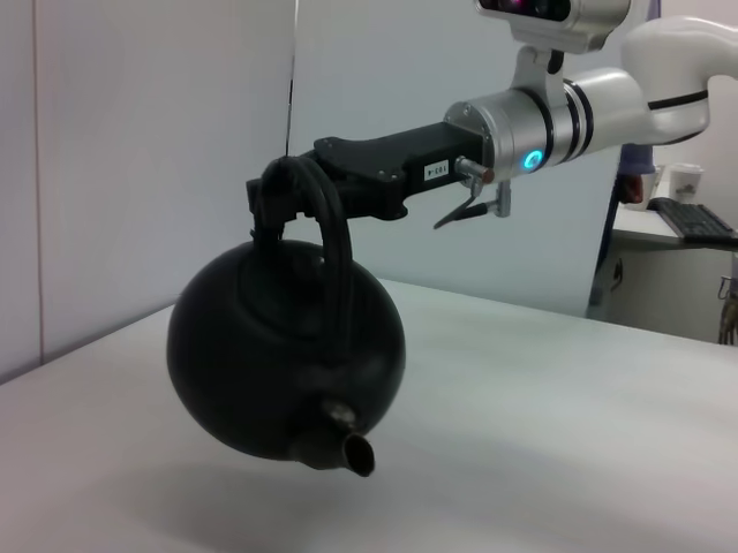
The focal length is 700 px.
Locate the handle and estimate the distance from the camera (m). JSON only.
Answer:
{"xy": [329, 247], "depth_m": 0.335}

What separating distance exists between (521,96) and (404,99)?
1.386 feet

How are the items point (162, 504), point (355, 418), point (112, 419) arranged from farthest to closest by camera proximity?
point (112, 419) → point (162, 504) → point (355, 418)

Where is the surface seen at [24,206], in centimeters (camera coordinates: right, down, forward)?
(-25.2, -5.4, 53.3)

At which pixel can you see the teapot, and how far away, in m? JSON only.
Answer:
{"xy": [283, 358], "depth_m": 0.335}

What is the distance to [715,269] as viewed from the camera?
200.2 centimetres

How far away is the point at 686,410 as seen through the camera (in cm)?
59.9

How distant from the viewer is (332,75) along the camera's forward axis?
2.885 feet

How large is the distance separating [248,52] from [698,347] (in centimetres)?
58.3

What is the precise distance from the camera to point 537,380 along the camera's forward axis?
24.85 inches

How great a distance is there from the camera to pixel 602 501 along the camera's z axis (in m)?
0.46

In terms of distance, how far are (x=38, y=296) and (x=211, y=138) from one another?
26.6 centimetres

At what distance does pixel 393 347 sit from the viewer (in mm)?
368

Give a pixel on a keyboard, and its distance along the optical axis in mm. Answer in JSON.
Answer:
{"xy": [691, 220], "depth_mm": 2145}

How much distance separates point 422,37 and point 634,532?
1.973 ft

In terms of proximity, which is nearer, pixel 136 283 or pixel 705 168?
pixel 136 283

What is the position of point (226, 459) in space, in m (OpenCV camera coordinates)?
(-0.088, 0.118, 0.461)

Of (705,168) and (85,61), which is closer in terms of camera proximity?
(85,61)

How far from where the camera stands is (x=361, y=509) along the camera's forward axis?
0.42 metres

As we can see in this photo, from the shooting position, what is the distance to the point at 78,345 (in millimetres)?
621
